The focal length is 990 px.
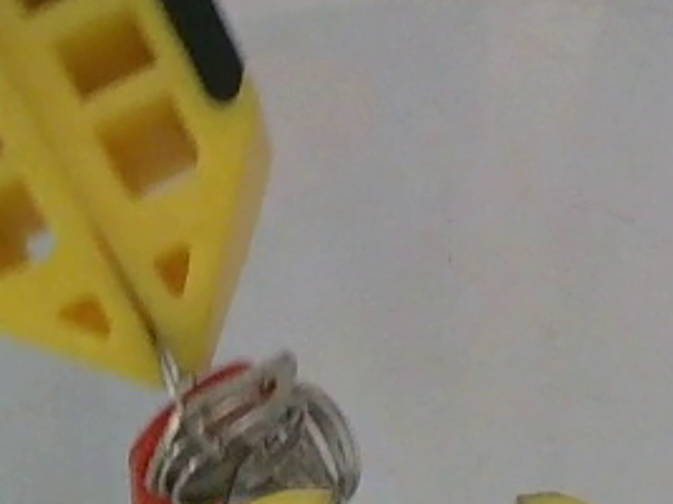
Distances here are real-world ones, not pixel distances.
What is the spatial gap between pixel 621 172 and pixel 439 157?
77mm

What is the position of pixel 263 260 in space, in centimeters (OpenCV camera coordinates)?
(-2.6, 0.3, 37.1)

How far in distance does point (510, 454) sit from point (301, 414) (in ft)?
0.596

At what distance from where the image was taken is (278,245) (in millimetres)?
377

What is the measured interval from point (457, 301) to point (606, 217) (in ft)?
0.259

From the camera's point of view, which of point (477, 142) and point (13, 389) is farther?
point (477, 142)

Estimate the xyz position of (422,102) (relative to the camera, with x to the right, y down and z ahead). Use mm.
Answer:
(40, -69, 453)

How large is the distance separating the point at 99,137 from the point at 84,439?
0.683 ft

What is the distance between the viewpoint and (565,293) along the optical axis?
35.5 centimetres

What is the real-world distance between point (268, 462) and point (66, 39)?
0.193 feet

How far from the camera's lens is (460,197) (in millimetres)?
399

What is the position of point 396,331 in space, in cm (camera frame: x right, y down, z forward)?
(2.1, 2.7, 34.2)

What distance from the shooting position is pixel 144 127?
4.84 inches

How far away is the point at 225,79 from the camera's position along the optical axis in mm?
120

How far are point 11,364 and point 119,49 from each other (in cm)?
23.5

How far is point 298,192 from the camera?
403 mm

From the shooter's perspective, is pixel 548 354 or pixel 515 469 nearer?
pixel 515 469

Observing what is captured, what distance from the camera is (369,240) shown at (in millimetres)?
379

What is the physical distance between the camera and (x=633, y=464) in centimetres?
29.7

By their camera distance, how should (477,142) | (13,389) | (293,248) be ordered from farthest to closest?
(477,142), (293,248), (13,389)

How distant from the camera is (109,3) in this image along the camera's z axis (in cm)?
11.6

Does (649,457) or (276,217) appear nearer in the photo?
(649,457)

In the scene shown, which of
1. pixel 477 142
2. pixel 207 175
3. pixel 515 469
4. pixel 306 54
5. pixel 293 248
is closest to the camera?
pixel 207 175
